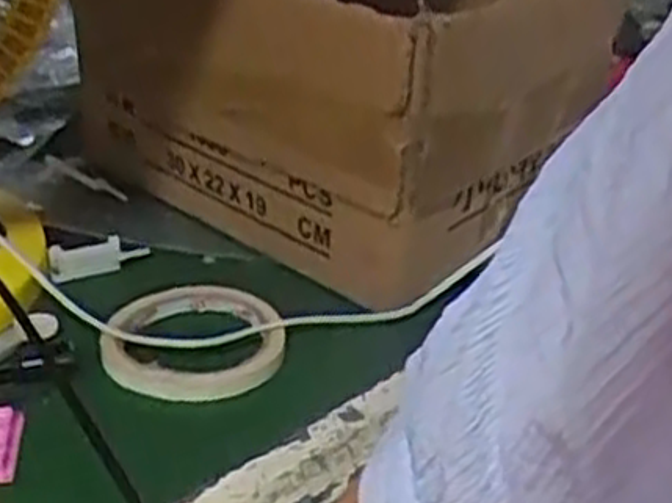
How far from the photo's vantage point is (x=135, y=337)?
0.599 meters

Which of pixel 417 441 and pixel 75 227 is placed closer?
pixel 417 441

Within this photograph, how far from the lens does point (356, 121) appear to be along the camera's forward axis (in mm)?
638

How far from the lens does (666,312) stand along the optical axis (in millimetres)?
256

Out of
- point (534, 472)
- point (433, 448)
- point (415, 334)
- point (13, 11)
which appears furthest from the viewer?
point (415, 334)

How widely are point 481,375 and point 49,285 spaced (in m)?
0.391

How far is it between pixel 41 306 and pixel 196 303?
90mm

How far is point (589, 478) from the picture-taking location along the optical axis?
274 mm

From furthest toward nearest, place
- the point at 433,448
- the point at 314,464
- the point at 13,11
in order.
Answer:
the point at 13,11 > the point at 314,464 > the point at 433,448

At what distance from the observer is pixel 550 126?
687 millimetres

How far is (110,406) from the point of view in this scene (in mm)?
559

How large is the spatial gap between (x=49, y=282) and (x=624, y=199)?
0.451 meters

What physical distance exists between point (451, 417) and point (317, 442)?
0.696ft

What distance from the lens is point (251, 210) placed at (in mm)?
676

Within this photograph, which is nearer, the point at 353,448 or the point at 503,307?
the point at 503,307

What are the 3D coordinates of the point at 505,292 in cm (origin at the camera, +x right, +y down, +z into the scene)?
(5.0, 1.2, 31.4)

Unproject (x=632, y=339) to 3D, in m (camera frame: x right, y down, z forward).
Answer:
(0.072, 0.021, 0.260)

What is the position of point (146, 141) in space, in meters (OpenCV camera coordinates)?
(-0.127, -0.074, 0.724)

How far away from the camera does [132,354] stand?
1.924 feet

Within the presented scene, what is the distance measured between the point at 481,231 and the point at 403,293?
6.7 centimetres

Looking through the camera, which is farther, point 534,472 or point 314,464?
point 314,464

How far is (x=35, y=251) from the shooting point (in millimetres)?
660

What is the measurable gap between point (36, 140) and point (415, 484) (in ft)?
1.673
